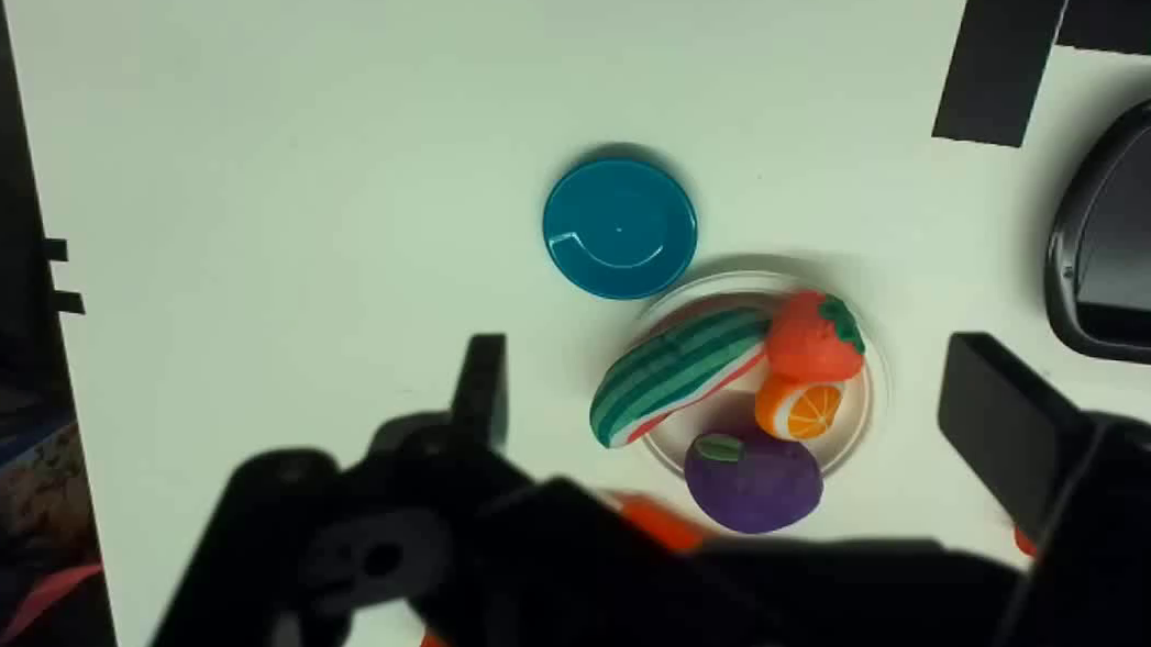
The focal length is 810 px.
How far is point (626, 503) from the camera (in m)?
0.61
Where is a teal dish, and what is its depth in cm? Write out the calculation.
Position in the image: (620, 230)
Endpoints: (542, 229), (697, 229)
Size in pixels = 697 - 542 = 155 px
Real size ≈ 10.1 cm
Depth = focal length * real size / size in pixels = 810 * 10.1 / 155 = 52.8 cm
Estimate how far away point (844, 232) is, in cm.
50.9
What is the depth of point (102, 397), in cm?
65.4
